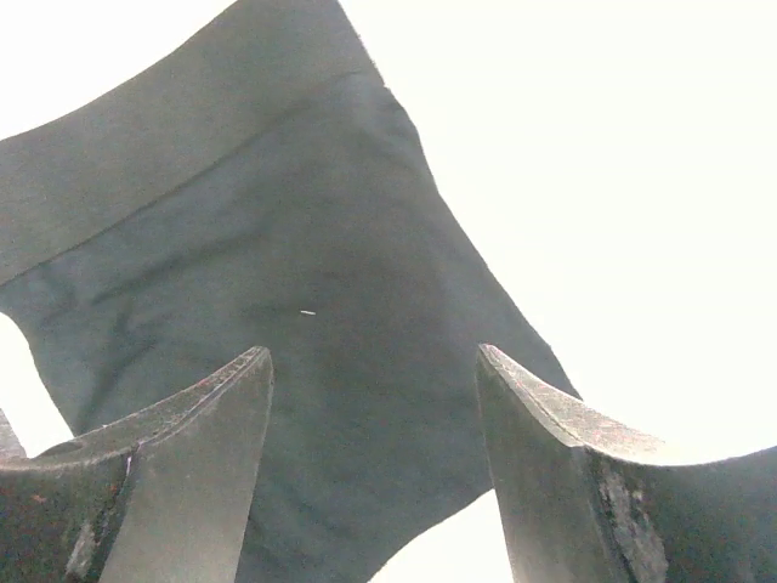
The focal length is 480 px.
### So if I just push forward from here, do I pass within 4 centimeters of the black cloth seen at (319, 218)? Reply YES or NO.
YES

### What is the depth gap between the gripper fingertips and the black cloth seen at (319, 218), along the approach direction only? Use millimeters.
62 millimeters more.

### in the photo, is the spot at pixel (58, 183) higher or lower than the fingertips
The spot at pixel (58, 183) is higher in the photo.

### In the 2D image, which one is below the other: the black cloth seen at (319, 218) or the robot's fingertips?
The robot's fingertips appear below the black cloth seen at (319, 218) in the 2D image.

